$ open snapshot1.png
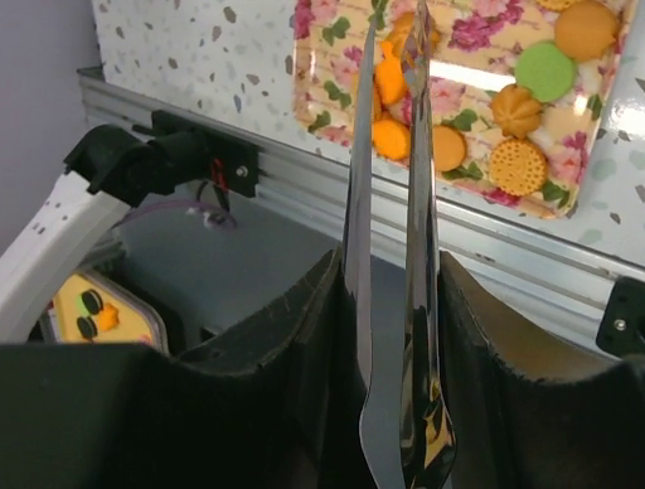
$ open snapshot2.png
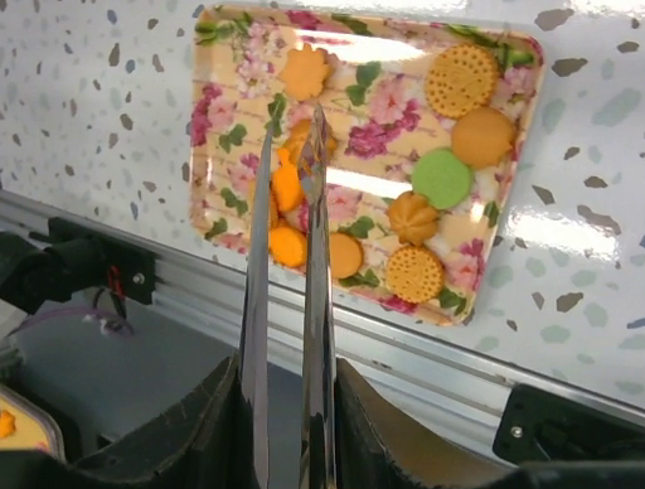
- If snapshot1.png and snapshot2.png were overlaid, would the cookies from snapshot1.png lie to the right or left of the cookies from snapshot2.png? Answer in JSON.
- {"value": "right"}
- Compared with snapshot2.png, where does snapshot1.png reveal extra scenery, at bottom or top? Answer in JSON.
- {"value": "bottom"}
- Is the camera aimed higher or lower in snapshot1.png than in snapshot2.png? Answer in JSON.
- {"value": "lower"}
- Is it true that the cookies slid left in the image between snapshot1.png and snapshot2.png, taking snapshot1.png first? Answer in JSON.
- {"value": "yes"}
